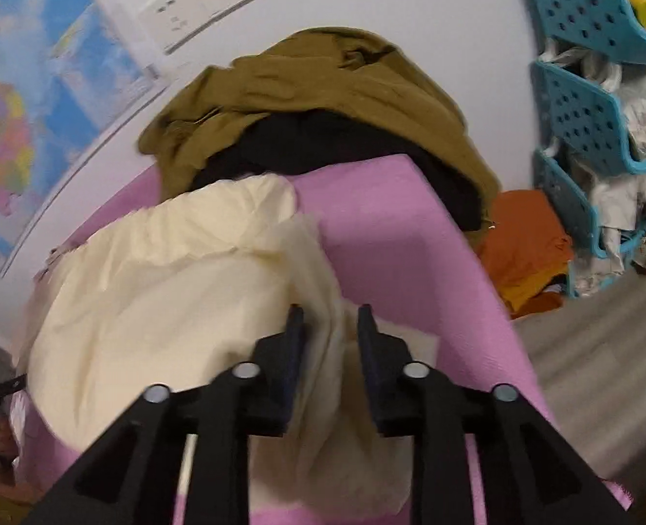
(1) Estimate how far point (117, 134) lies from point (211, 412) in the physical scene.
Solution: About 51.6 centimetres.
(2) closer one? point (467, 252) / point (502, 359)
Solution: Point (502, 359).
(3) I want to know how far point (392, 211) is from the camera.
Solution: About 21.1 centimetres.
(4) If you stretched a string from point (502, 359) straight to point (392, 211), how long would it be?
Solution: About 13.0 centimetres.
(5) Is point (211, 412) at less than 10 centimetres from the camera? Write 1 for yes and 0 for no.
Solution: 1
